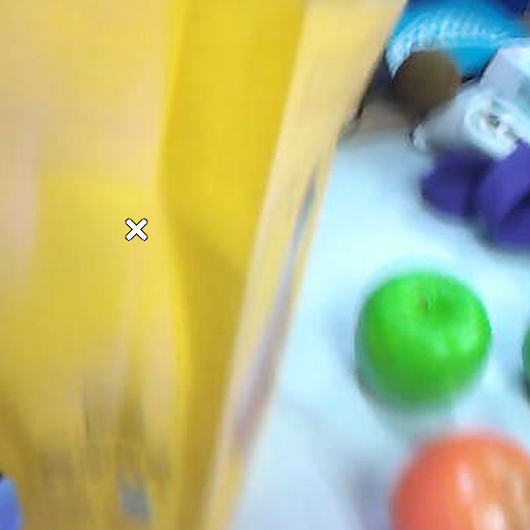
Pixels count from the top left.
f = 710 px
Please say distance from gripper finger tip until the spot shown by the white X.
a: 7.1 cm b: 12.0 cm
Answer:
b: 12.0 cm
